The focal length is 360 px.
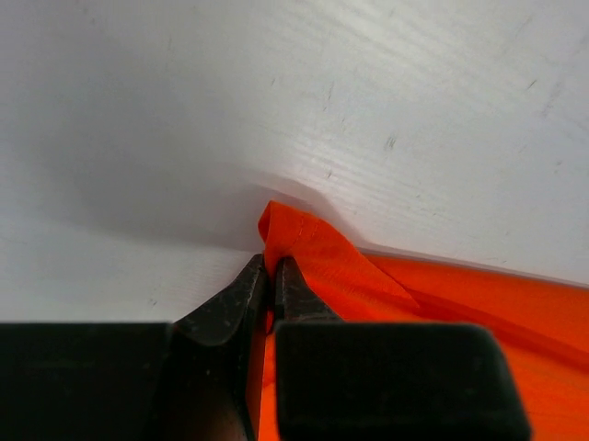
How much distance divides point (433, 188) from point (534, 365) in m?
0.149

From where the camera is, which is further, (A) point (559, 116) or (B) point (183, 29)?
(A) point (559, 116)

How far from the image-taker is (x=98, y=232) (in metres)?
0.145

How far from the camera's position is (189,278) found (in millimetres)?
163

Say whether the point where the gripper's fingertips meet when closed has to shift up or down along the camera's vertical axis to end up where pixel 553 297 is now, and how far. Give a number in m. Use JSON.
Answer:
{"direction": "down", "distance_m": 0.024}

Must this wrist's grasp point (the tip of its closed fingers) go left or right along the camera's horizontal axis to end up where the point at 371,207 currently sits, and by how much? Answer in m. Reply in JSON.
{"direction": "right", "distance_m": 0.041}

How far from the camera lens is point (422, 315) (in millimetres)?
182

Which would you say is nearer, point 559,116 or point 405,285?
point 559,116

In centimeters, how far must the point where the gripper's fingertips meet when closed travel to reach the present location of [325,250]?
2.2

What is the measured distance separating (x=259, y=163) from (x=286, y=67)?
0.035 meters

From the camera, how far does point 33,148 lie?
124 mm

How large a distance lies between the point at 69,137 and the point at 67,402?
0.118 metres

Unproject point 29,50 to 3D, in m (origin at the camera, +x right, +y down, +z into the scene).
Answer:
(-0.078, -0.052, 0.108)

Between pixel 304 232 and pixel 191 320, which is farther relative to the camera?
pixel 304 232

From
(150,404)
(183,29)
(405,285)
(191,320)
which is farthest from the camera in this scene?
(405,285)

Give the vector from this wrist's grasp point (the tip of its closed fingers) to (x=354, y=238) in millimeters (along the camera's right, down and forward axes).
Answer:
(36, -10, 13)

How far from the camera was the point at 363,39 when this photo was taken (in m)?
0.119

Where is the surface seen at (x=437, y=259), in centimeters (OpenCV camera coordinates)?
(7.3, 1.7, 17.6)

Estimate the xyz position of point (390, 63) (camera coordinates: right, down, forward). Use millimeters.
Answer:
(36, -55, 124)

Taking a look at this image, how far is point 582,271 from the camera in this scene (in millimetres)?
196

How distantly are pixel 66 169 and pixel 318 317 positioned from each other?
0.107 m

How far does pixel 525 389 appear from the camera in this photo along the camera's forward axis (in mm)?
229

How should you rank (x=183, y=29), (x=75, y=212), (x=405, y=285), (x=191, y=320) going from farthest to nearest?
(x=405, y=285) → (x=75, y=212) → (x=183, y=29) → (x=191, y=320)

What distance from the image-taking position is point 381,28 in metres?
0.117

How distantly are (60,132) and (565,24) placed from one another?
0.584 feet

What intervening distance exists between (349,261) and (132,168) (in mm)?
95

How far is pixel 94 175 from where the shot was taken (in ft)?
0.432
